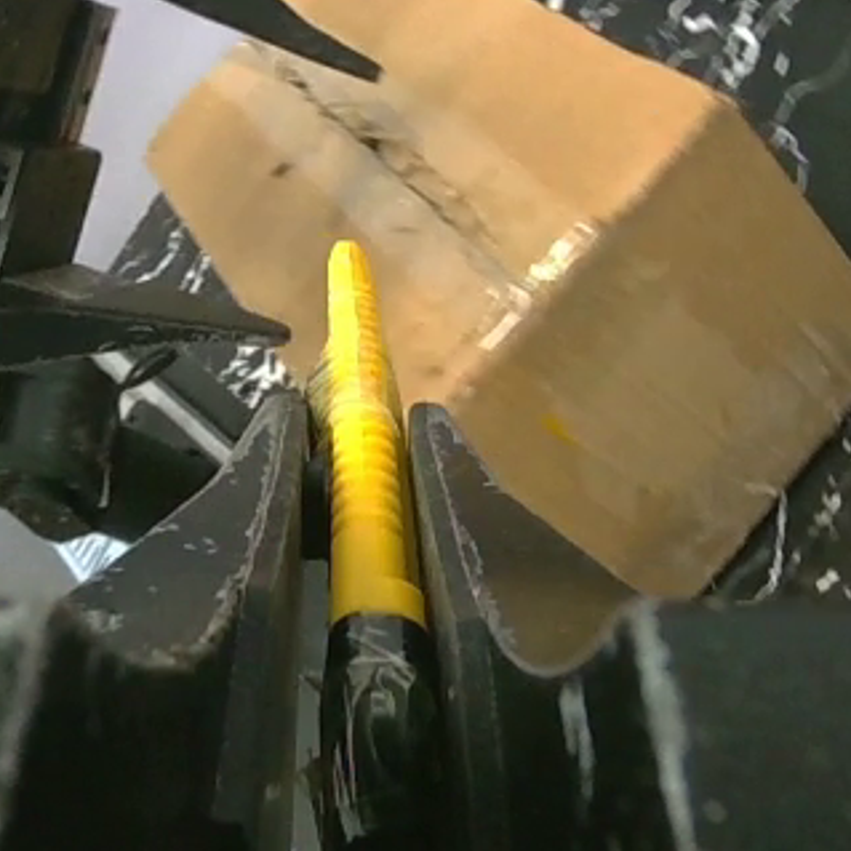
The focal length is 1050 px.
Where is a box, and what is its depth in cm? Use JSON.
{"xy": [641, 326], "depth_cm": 31.2}
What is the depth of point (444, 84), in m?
0.36
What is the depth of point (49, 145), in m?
0.30
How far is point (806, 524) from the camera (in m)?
0.39
